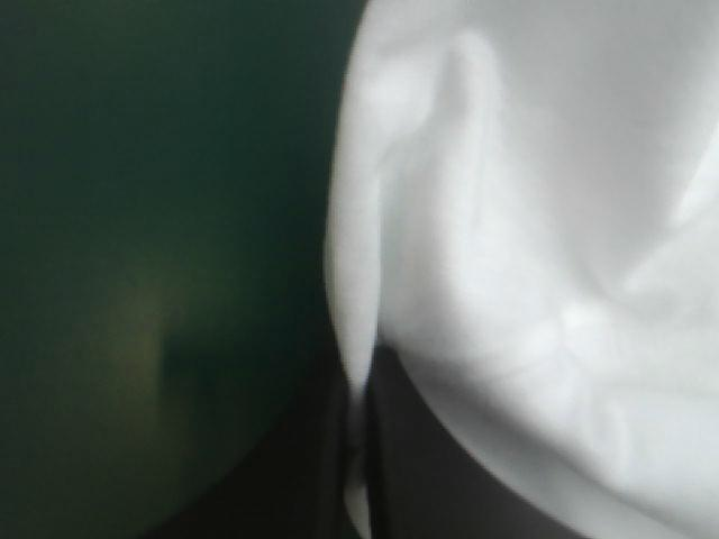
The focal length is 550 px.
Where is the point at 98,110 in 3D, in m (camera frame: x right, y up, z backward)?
(-0.057, 0.029, -0.124)

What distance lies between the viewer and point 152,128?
0.123 m

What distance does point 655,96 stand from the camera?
12.5 cm

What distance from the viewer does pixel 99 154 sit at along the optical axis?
124 mm

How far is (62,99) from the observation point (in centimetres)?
12.4

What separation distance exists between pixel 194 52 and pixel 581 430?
119 millimetres

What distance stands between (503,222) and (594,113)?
0.032m

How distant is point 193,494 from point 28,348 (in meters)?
0.050

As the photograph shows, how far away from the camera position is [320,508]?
0.209ft

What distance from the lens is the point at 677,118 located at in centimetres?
12.5

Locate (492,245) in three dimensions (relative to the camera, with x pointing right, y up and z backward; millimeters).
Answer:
(31, -1, -125)

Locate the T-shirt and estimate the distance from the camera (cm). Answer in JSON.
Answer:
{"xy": [539, 225], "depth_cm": 12.8}

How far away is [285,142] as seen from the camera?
12.2cm

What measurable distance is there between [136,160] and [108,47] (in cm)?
2.5

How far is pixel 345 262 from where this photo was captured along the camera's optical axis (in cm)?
12.1
